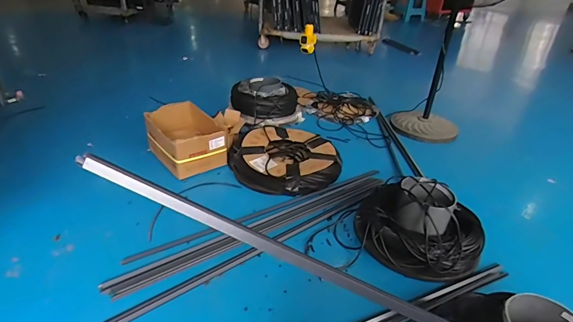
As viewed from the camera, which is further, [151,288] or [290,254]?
[151,288]

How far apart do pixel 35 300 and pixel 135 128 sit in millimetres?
1127

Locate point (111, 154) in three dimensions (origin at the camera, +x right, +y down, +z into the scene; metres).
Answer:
(-0.839, -0.031, 1.703)

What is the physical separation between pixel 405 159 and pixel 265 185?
75.2 cm

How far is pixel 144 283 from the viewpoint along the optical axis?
112.5 cm

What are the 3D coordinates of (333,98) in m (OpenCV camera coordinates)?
(0.311, -0.414, 2.368)

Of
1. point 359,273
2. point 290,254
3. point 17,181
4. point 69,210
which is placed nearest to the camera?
point 290,254

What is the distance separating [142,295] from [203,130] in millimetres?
910

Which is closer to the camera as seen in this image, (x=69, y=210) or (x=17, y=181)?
(x=69, y=210)

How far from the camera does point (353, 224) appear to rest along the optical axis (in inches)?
54.94

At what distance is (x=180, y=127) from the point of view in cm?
176.0

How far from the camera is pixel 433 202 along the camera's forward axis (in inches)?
47.92

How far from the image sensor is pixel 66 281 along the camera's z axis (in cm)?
111.0

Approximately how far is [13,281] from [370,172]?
1448 mm

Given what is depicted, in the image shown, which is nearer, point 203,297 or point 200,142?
point 203,297

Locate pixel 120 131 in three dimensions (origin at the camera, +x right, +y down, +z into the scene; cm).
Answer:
(-92.3, -16.6, 198.0)

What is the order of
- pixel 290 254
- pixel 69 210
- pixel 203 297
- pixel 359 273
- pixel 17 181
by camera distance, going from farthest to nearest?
1. pixel 17 181
2. pixel 69 210
3. pixel 359 273
4. pixel 203 297
5. pixel 290 254

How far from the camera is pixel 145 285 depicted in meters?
1.123

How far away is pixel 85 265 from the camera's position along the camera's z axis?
1156mm

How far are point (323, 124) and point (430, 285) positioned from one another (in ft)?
3.795

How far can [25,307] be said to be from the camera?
1.034m

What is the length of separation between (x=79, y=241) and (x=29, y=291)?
0.201 metres

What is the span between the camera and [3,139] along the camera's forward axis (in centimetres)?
181.8
